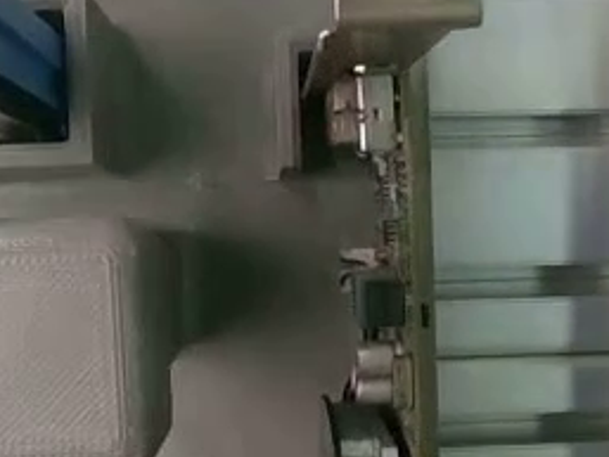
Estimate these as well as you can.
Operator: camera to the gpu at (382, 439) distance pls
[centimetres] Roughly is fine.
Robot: 17 cm from the camera.
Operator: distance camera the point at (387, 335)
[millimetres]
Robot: I'd say 174 mm.
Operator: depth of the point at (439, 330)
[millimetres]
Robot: Around 248 mm.
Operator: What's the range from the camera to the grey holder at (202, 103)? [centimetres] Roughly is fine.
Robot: Roughly 24 cm.
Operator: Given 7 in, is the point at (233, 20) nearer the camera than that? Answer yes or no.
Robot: No
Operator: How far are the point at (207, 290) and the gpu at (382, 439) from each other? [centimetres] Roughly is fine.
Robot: Just about 9 cm.
